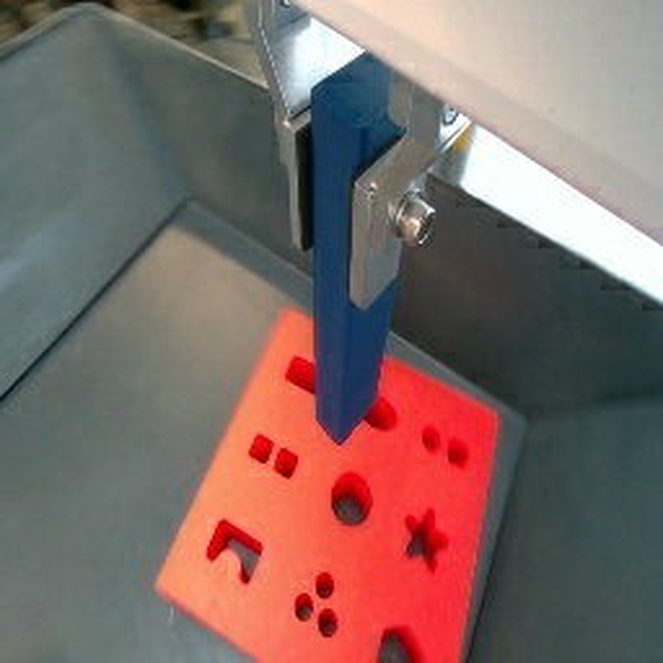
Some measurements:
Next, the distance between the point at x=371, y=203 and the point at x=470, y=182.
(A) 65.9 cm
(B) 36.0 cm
(B)
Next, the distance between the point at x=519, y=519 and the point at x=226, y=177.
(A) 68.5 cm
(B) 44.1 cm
(B)
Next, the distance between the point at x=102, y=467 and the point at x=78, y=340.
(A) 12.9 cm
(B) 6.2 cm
(A)
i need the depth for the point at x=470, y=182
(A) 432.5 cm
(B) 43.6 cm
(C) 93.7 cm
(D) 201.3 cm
(B)
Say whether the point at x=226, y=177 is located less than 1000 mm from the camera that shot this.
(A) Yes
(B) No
(A)
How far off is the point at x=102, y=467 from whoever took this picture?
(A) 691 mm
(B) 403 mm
(B)
